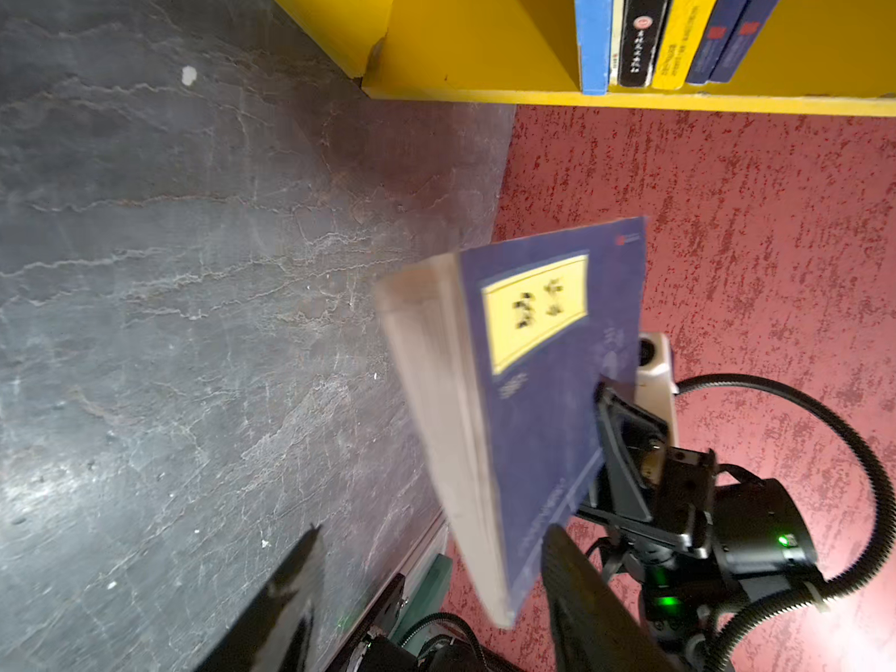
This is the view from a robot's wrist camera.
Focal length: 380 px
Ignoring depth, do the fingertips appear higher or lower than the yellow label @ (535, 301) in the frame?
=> The fingertips are lower in the frame.
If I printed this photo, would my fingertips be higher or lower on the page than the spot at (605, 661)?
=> In the photo, the fingertips appear higher than the spot at (605, 661).
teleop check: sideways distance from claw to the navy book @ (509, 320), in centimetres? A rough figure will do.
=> For the fingers to line up with the navy book @ (509, 320), the hand should shift 3 centimetres to the right.
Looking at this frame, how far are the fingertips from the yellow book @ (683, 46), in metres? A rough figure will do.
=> Distance from the claw tips to the yellow book @ (683, 46) is estimated at 0.19 metres.
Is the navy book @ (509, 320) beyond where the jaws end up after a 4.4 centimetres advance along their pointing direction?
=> Yes
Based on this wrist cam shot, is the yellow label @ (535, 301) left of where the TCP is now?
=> No
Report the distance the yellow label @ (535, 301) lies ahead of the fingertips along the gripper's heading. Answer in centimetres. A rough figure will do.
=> For the fingertips to be even with the yellow label @ (535, 301), the arm must advance 8 centimetres.
